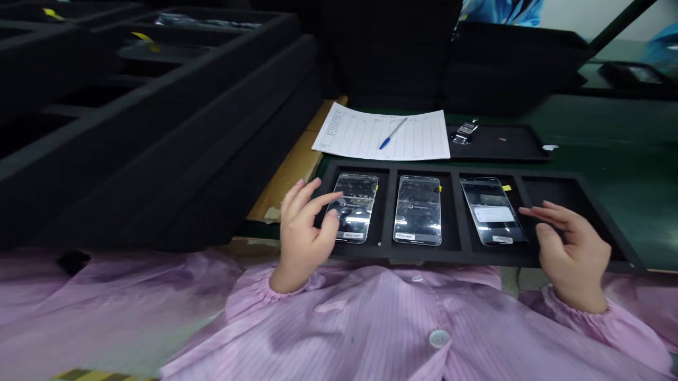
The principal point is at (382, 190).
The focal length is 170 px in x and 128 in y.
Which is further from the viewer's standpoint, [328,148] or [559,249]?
[328,148]

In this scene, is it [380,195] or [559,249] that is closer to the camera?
[559,249]

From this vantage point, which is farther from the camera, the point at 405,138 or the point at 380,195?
the point at 405,138

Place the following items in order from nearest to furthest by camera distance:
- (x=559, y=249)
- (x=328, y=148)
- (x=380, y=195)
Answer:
(x=559, y=249) → (x=380, y=195) → (x=328, y=148)

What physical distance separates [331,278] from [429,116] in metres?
0.57

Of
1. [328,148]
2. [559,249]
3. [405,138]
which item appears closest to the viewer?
[559,249]

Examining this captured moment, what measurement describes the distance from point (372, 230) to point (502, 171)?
29.1cm

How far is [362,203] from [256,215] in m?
0.18

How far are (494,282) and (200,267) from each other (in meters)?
0.71

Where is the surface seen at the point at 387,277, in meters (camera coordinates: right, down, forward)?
(0.007, 0.159, 0.232)

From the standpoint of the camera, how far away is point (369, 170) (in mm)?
332

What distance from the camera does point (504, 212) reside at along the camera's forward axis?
294 mm

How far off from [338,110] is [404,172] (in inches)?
11.30

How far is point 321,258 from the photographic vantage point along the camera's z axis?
198mm

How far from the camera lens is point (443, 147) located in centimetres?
36.6

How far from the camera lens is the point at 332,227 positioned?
20.4cm

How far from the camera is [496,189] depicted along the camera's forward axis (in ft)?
1.05

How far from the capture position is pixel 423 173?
33.3 cm

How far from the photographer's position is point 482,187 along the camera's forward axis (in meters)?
0.32

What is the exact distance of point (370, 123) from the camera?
0.44m

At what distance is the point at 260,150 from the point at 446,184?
32.4 cm

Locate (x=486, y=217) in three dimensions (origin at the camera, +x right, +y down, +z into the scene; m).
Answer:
(0.176, 0.061, 0.287)

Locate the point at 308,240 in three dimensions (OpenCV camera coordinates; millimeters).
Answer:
(-83, 73, 189)
